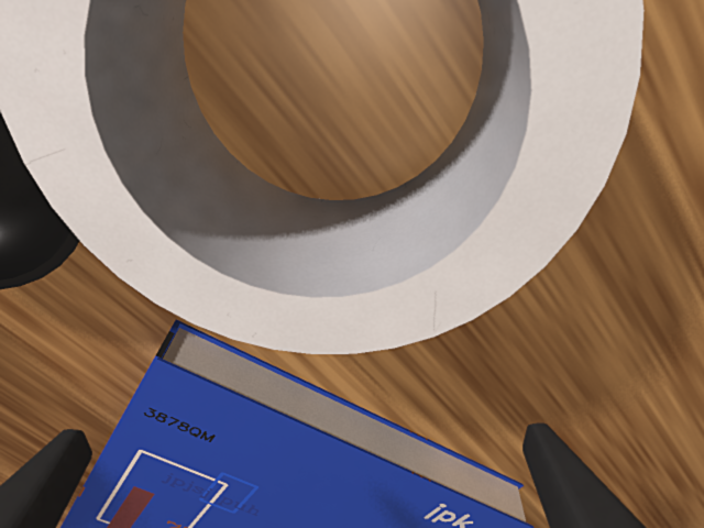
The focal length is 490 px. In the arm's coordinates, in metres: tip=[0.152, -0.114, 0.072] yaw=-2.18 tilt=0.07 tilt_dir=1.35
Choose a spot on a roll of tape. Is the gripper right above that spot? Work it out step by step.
Roll of tape: pixel (296, 252)
Spot straight below the gripper: (335, 257)
Error right in the image ≈ -0.006 m
Error up in the image ≈ 0.021 m
Image right, in the arm's axes = (cos(yaw), sin(yaw)) = (cos(-2.18), sin(-2.18)) = (-0.572, -0.820)
Image up, in the arm's axes = (-sin(yaw), cos(yaw)) = (0.820, -0.572)
Move = error right · image right + error up · image up = -0.006 · (-0.572, -0.820) + 0.021 · (0.820, -0.572) = (0.021, -0.007) m
Goal = tip + move = (0.152, -0.114) + (0.021, -0.007) = (0.173, -0.121) m
Length of the move = √(0.021² + (-0.007)²) = 0.022 m
Lined up (within 0.02 m)? 0.022 ≥ 0.02, so no
